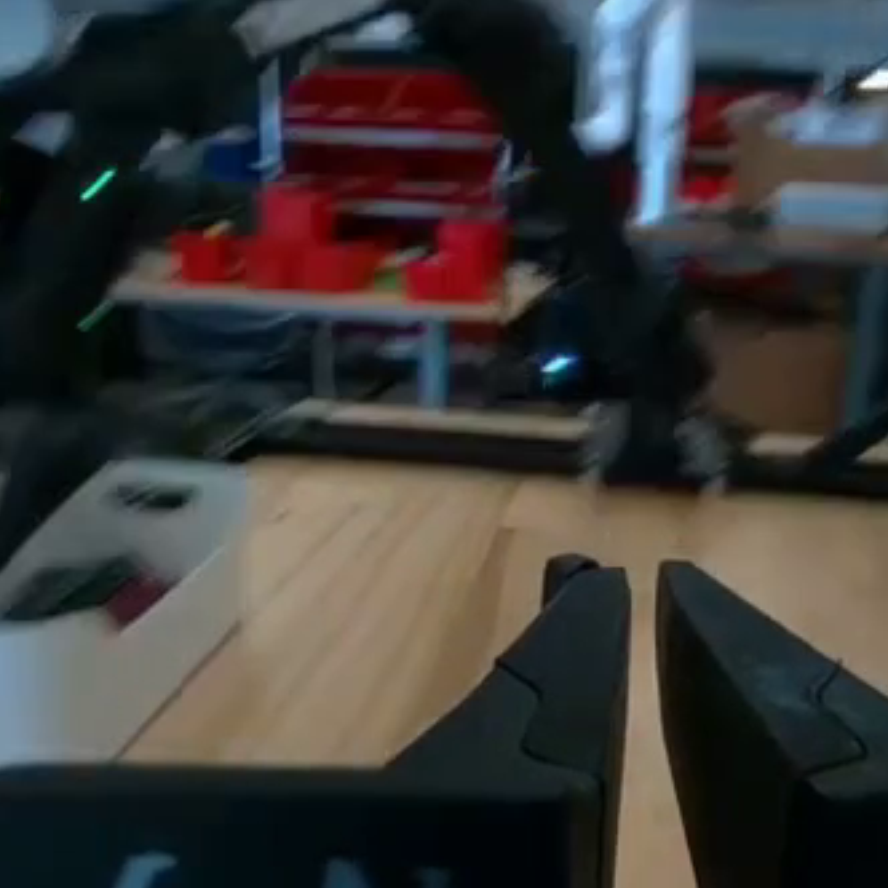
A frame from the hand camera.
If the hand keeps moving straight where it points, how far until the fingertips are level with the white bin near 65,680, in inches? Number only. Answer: 8.1
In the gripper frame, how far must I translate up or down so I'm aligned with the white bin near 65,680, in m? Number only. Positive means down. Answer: 0.152
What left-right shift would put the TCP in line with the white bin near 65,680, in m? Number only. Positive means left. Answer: 0.221
